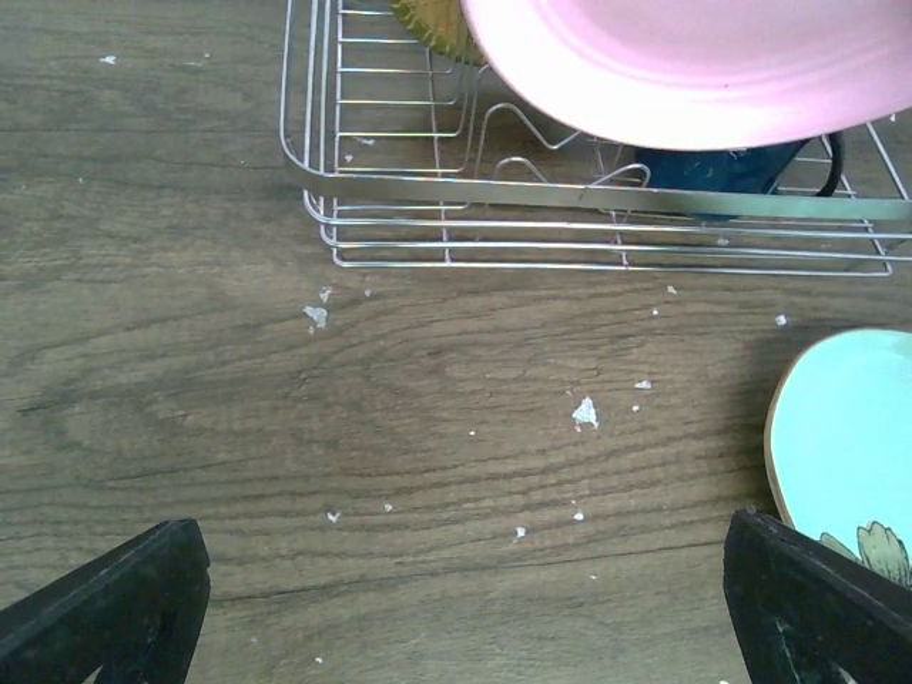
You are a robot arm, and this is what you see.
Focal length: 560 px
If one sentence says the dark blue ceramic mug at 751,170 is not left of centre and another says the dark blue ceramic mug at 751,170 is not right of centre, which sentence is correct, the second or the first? The first
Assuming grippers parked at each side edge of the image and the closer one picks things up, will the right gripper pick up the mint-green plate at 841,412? Yes
